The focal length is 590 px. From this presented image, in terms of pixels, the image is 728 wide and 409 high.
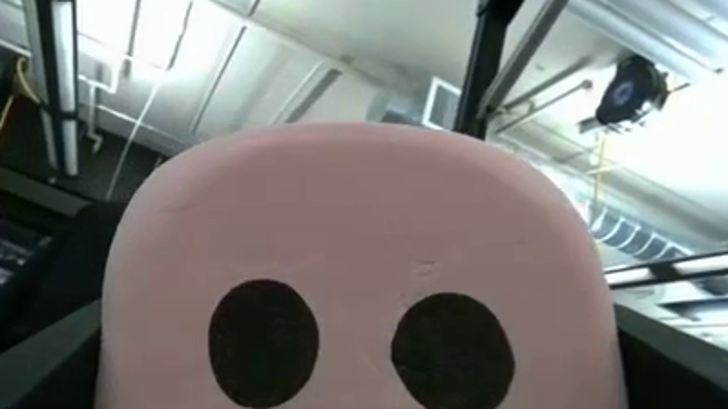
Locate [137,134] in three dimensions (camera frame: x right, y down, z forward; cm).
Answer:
(-167.3, -52.0, 421.2)

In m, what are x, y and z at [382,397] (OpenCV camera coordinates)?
(0.002, 0.025, 0.076)

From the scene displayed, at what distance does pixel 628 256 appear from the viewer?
10.111 feet

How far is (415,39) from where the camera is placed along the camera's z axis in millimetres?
2853

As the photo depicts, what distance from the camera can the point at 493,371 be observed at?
0.079m

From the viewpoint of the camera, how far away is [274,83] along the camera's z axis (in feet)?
11.183

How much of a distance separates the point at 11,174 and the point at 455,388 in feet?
15.246

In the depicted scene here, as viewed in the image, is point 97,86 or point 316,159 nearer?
point 316,159

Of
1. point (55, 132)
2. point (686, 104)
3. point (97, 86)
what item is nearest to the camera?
point (686, 104)

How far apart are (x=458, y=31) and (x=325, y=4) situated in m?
0.628

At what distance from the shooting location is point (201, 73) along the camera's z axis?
3.471m

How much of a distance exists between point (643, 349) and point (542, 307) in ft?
0.052

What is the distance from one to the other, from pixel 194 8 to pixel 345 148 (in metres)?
3.184

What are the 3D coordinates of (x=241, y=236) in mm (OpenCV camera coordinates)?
(-17, 4, 78)

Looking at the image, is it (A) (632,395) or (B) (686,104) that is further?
(B) (686,104)

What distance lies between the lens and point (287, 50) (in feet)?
10.275

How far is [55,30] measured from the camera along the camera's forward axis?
2.177 metres

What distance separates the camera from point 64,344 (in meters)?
0.075

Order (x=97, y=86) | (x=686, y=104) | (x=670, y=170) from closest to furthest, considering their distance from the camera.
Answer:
(x=686, y=104) → (x=670, y=170) → (x=97, y=86)

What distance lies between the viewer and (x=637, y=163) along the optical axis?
278.1 centimetres

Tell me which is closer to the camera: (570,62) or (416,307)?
(416,307)

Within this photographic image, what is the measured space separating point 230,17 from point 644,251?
2.395m
